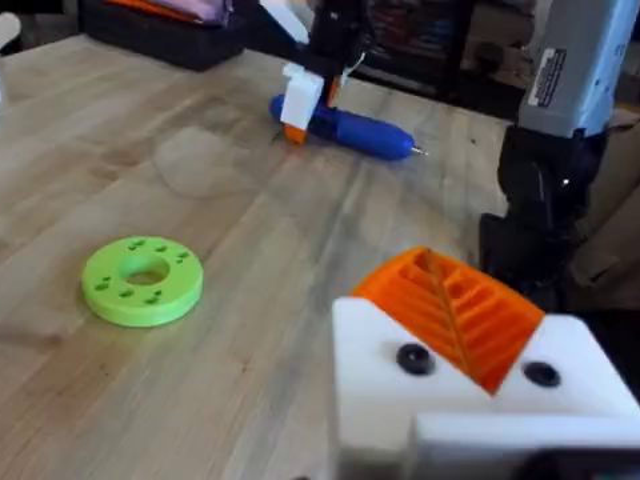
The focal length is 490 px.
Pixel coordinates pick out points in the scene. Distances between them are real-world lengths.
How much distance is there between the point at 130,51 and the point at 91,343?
0.640 m

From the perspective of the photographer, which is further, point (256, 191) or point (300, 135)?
point (300, 135)

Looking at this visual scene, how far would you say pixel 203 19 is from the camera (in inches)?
30.64

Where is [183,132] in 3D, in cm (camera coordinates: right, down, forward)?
(-17.6, -13.8, 62.1)

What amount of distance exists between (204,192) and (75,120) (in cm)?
21.2

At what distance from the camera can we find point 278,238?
47.9cm

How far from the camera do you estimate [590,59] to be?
0.400 meters

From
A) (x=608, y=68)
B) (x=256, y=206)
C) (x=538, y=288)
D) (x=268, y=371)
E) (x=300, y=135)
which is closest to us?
(x=268, y=371)

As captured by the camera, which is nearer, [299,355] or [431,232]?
[299,355]

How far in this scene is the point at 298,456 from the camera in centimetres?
29.9

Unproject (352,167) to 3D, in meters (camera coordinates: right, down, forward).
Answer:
(0.042, -0.095, 0.635)

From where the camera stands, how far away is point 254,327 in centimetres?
37.8

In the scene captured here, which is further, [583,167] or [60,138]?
[60,138]

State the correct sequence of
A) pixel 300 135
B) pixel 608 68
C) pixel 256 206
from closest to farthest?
pixel 608 68, pixel 256 206, pixel 300 135

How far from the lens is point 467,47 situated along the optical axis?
1882 mm

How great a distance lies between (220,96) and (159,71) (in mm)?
119

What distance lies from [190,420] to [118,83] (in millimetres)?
569

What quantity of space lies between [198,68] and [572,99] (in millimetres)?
585

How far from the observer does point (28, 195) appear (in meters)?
0.454

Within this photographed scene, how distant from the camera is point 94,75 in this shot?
0.708m

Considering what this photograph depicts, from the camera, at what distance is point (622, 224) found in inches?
44.04

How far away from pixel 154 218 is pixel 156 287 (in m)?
0.123

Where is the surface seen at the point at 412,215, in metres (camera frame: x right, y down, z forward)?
(0.107, -0.029, 0.567)
